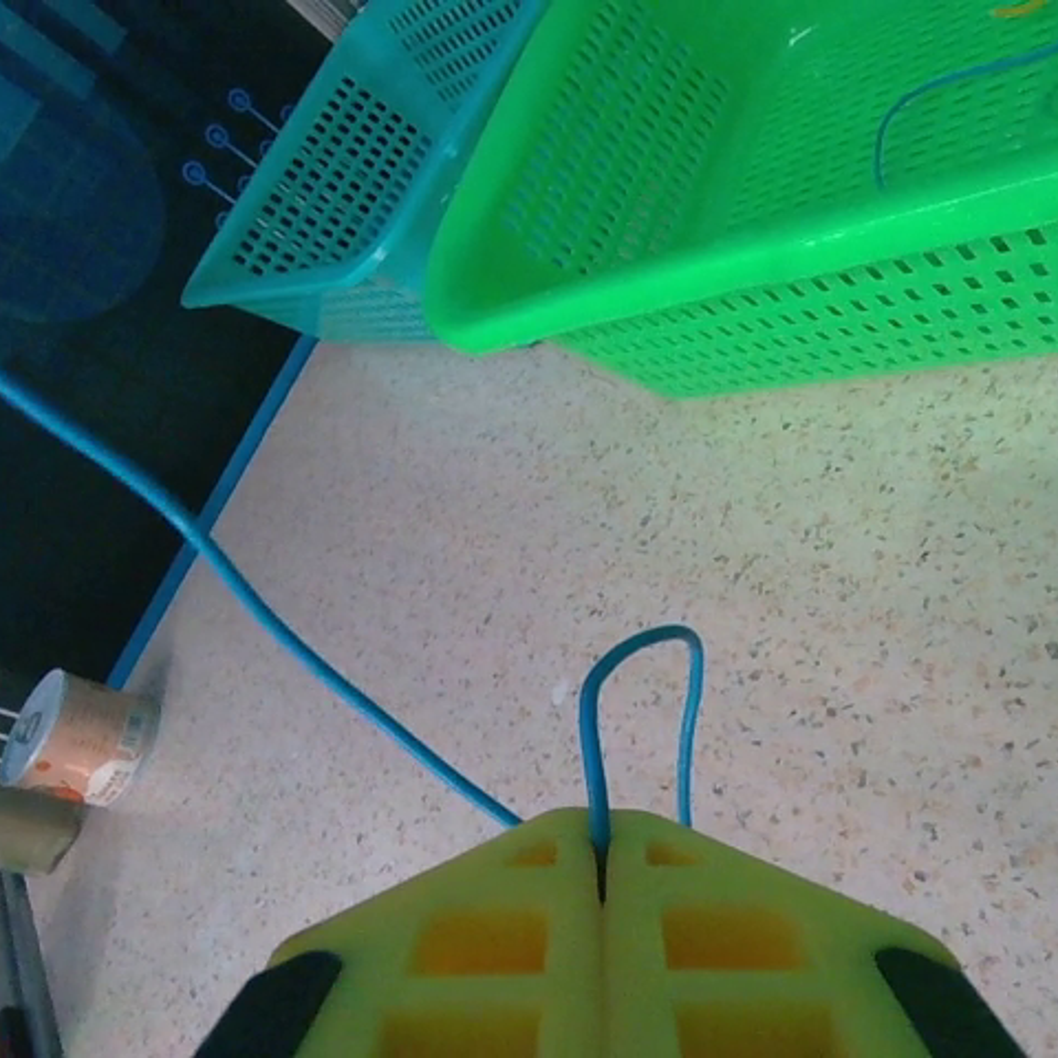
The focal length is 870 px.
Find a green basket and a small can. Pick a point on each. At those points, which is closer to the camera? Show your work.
Green basket: pixel (668, 208), depth ≈ 36.9 cm
Small can: pixel (82, 737), depth ≈ 52.2 cm
Compare the depths: 36.9 < 52.2
Closer: green basket
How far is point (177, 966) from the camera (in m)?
0.408
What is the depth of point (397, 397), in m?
0.531
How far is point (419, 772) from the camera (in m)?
0.349
